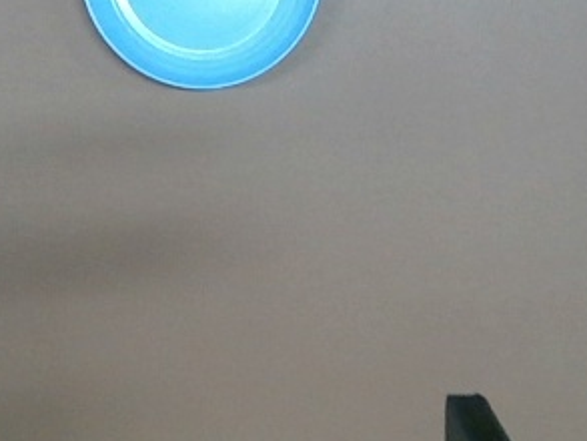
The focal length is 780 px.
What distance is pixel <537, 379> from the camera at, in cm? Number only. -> 74.8
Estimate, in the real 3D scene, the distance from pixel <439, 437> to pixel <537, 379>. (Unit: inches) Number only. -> 4.2
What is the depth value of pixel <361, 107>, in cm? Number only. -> 66.9
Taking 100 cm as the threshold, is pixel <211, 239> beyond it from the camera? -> No.
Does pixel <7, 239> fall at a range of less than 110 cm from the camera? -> Yes.
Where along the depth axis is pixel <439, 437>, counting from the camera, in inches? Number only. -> 29.8
